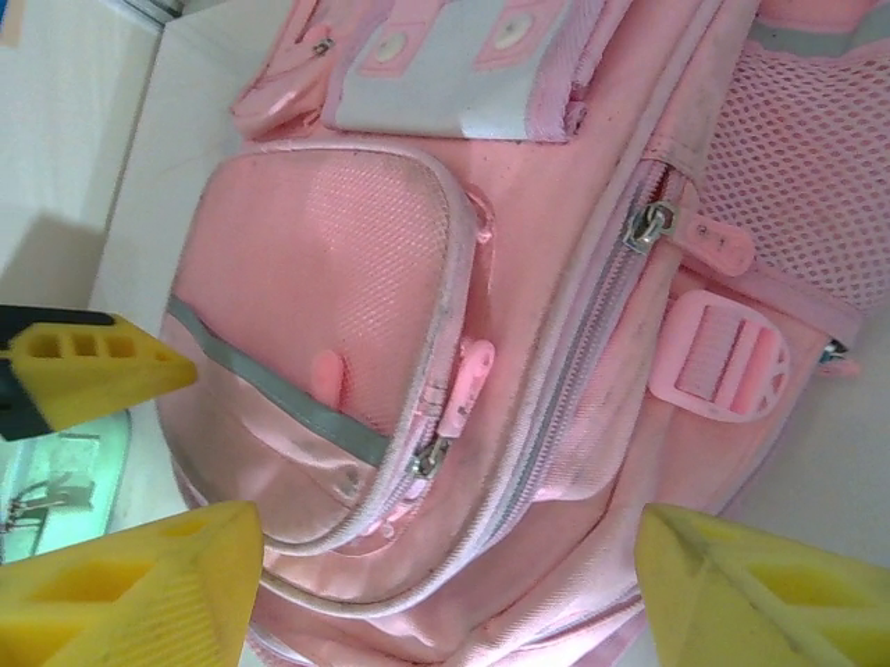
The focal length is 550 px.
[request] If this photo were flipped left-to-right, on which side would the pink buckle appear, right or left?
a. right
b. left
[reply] b. left
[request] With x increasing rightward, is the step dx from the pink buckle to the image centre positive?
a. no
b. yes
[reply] a. no
